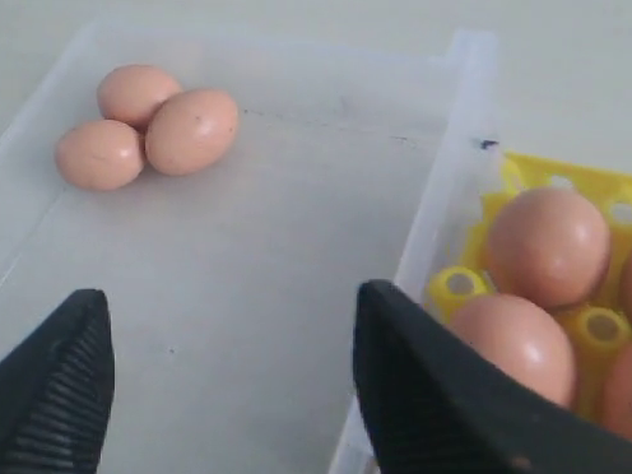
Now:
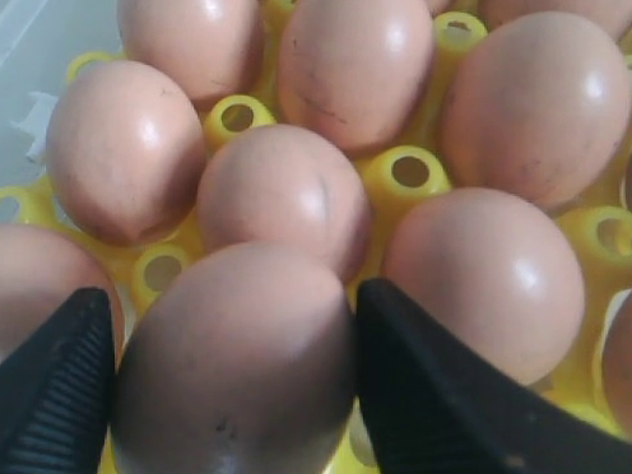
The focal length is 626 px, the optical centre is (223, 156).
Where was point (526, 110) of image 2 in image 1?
out of view
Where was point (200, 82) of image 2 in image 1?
hidden
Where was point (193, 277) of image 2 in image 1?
out of view
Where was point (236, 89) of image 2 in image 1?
hidden
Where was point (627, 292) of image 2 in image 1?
out of view
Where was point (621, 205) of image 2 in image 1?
out of view
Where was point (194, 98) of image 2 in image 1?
hidden
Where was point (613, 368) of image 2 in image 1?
out of view
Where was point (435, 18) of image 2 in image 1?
out of view
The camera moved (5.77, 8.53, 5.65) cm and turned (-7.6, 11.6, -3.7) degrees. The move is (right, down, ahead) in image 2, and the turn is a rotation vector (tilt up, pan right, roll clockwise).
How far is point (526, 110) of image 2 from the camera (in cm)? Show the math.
Match in image 1: out of view, so can't triangulate
Estimated depth ≈ 14.3 cm
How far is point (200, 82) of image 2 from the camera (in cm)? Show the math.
Match in image 1: hidden, so can't triangulate
Estimated depth ≈ 17.6 cm
